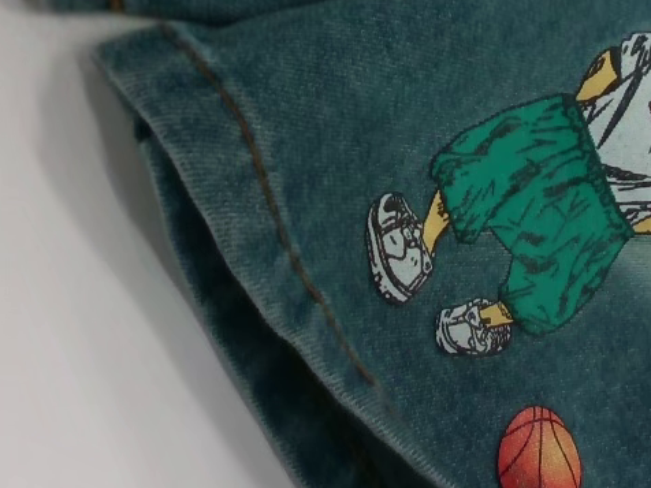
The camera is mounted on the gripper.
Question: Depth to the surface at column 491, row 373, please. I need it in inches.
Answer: approx. 8.1 in

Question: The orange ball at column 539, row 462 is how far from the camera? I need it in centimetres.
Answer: approx. 20.7 cm

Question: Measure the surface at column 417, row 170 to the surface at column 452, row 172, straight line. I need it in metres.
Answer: approx. 0.011 m

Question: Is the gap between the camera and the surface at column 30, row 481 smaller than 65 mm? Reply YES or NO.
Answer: NO

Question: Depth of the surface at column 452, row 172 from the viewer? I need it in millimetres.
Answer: approx. 206 mm

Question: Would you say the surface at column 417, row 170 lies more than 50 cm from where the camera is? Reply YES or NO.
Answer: NO

